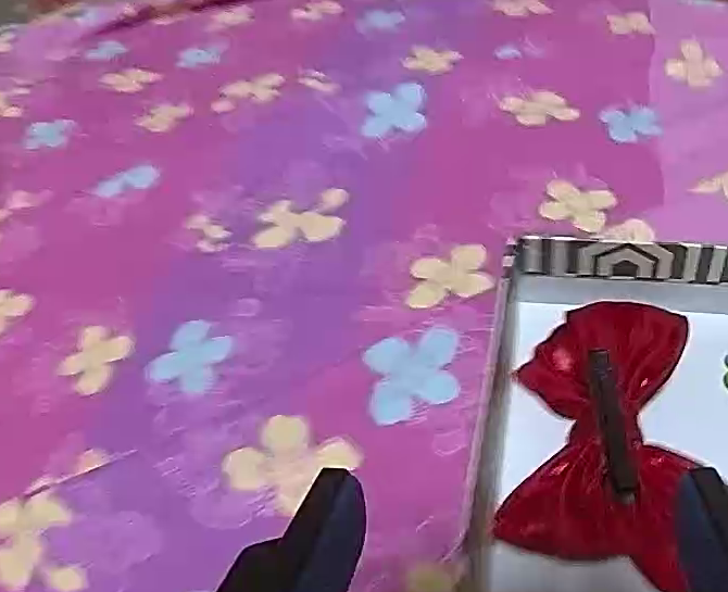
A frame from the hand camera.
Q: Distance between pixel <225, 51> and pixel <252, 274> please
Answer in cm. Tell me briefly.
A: Looks like 26.6 cm.
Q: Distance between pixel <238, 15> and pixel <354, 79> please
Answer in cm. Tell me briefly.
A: Looks like 19.8 cm.
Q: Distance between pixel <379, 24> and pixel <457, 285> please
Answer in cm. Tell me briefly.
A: Looks like 29.2 cm.
